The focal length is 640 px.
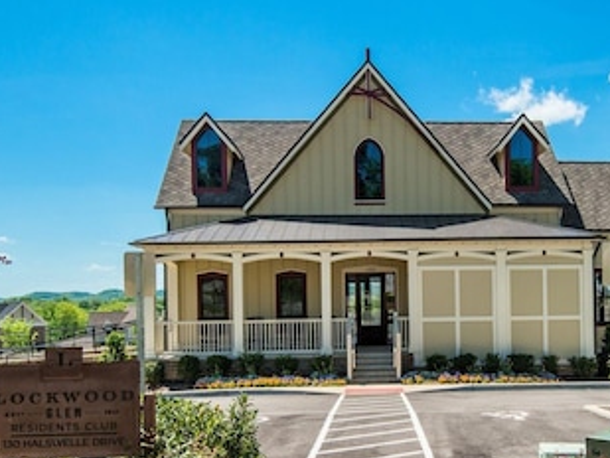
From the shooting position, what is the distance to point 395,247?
63.5 feet

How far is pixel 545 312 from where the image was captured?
19.0 m

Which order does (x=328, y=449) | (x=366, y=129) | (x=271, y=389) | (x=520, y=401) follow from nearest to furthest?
(x=328, y=449) < (x=520, y=401) < (x=271, y=389) < (x=366, y=129)

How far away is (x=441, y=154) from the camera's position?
73.1ft

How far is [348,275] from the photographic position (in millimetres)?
22278

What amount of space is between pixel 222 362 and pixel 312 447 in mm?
9585

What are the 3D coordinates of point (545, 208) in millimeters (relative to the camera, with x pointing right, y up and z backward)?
(8966, 803, -22876)

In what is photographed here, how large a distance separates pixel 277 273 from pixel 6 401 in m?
16.1

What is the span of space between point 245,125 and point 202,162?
362cm

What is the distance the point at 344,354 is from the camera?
19.4 meters

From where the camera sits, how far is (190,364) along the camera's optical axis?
19134 millimetres

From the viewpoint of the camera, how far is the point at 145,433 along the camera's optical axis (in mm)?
6780

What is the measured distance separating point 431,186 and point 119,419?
1759cm

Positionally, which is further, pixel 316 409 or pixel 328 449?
pixel 316 409

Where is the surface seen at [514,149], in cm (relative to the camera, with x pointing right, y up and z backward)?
(790, 302, -2354)

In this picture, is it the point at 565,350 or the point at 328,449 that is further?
the point at 565,350

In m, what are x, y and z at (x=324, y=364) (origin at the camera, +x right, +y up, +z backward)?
(0.62, -4.07, -18.89)

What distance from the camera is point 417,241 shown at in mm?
19190

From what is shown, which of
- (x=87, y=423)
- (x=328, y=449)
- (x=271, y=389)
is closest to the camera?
(x=87, y=423)

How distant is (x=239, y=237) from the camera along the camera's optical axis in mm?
19733

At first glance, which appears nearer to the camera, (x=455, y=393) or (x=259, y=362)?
(x=455, y=393)

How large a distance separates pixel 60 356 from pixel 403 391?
11.3 meters

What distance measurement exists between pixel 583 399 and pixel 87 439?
11.7 meters
